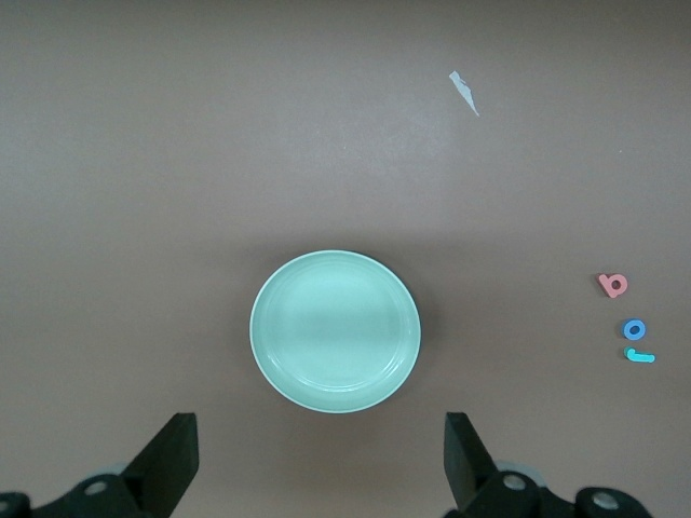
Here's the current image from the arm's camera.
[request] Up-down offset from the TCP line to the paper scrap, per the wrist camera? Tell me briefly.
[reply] Offset is 23.0 centimetres up.
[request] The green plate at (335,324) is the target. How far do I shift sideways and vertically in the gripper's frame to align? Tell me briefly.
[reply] Go 0.7 centimetres to the left and 4.1 centimetres down.
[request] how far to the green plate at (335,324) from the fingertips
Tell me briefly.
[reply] approx 34.4 centimetres
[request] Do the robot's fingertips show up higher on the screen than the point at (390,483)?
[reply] Yes.
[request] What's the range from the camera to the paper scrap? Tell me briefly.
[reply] Somewhere near 45.4 centimetres.
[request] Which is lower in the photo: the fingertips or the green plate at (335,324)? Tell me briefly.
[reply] The fingertips are lower in the photo.
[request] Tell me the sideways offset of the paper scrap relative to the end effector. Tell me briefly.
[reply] It's 13.3 centimetres to the right.
